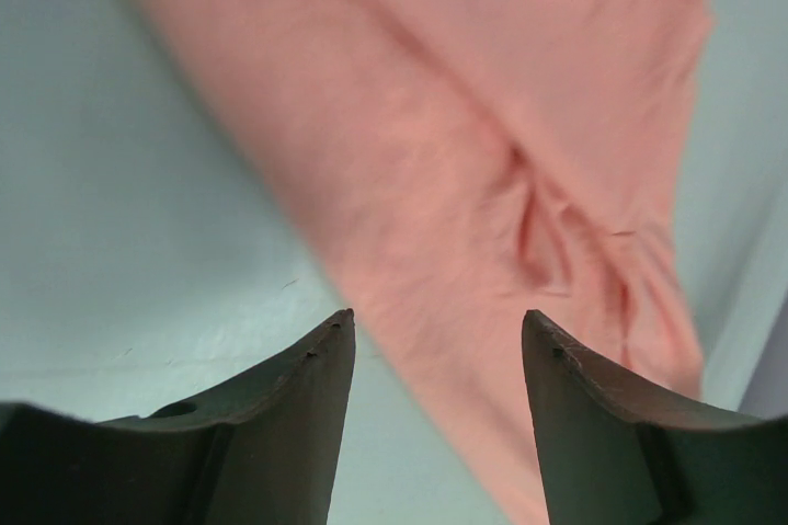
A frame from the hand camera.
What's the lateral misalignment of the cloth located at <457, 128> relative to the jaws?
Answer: Right 0.008 m
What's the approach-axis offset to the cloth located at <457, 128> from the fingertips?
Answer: Roughly 0.081 m
